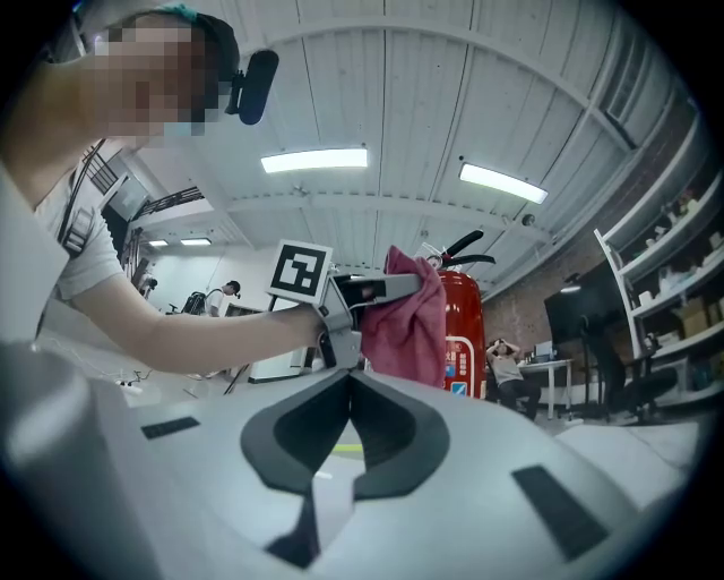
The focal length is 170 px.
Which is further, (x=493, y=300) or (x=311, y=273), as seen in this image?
(x=493, y=300)

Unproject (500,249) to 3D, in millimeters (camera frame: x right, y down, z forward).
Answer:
(2962, -796, 2907)

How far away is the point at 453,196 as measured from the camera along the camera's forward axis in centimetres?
217.4

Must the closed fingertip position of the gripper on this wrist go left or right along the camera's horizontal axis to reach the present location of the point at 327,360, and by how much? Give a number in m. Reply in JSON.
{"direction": "left", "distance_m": 0.032}

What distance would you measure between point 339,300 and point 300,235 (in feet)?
11.995

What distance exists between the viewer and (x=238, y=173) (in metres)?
2.100

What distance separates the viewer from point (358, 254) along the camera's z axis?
12.659ft

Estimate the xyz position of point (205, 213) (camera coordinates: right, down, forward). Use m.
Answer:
(-3.048, -1.488, 2.569)

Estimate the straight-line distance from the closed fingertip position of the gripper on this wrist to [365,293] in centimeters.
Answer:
12.3

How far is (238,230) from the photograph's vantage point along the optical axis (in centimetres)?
305.9

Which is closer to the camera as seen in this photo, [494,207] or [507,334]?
[494,207]

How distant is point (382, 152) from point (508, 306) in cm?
432.9

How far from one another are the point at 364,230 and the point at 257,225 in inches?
90.49

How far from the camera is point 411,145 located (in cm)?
164.4

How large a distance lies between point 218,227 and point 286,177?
245.7 centimetres

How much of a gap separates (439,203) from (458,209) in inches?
12.74

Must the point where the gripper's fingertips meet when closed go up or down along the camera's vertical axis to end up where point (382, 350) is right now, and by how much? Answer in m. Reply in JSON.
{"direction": "down", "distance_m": 0.032}

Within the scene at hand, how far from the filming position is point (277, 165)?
1.631 meters

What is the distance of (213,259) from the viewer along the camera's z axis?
365.2 centimetres

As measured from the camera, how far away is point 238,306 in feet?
10.073

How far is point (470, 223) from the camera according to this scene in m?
2.564

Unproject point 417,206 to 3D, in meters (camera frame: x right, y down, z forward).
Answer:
(0.895, -1.216, 2.337)

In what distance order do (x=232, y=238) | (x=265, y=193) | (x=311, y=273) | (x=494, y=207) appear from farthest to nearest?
(x=232, y=238) → (x=265, y=193) → (x=494, y=207) → (x=311, y=273)

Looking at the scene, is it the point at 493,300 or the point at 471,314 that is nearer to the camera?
the point at 471,314

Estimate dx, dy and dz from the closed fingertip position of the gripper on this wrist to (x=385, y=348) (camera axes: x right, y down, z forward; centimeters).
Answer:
(4.4, 2.9, 11.7)

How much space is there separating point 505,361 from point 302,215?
4.148 meters

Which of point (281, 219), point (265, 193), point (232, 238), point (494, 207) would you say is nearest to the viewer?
point (494, 207)
